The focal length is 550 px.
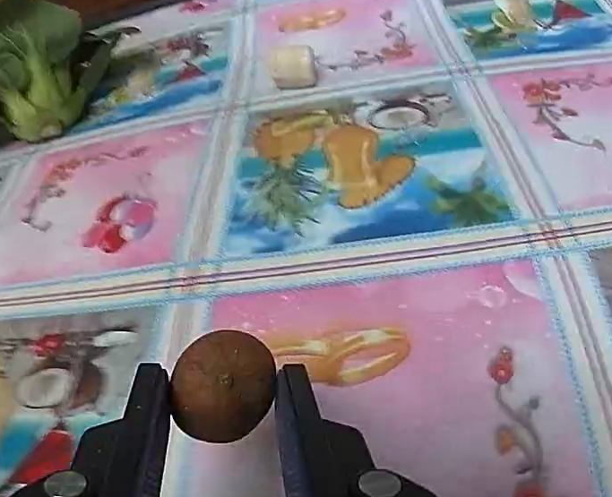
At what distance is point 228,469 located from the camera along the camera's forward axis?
0.522 ft

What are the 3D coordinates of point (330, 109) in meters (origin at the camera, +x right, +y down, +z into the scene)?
(0.015, -0.078, 0.306)

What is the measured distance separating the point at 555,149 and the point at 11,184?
32.1 centimetres

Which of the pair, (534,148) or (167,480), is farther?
(534,148)

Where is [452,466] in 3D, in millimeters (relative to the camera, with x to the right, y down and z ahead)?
(44, 62, 148)

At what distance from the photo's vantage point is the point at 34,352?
208mm

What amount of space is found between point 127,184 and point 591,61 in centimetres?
28.9

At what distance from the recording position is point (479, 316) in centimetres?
18.4

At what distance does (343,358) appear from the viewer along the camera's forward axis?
0.183 meters

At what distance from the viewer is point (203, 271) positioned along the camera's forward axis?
8.90 inches

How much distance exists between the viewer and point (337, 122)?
295 millimetres

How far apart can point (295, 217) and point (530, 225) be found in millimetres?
101

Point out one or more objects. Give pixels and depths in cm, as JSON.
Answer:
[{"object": "round brown longan", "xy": [223, 385], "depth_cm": 11.2}]

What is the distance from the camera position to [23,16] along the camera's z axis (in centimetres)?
33.0

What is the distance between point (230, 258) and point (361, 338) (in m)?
0.070

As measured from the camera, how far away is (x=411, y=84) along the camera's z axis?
12.23 inches

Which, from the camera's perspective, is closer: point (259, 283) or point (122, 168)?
point (259, 283)
